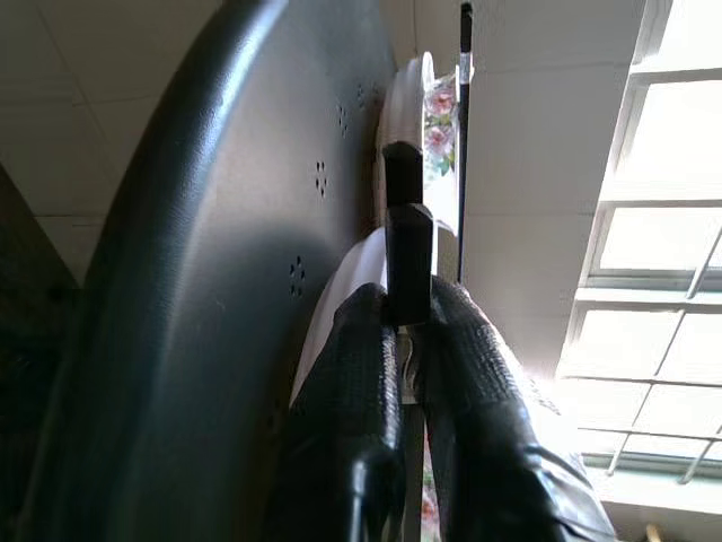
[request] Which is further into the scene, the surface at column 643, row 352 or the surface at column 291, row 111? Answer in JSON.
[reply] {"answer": "surface at column 643, row 352"}
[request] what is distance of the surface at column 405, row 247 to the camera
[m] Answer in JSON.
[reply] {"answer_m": 0.079}
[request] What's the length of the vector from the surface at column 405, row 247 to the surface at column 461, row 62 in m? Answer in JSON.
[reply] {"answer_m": 0.252}
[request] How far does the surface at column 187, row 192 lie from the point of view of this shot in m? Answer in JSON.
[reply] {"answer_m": 0.109}
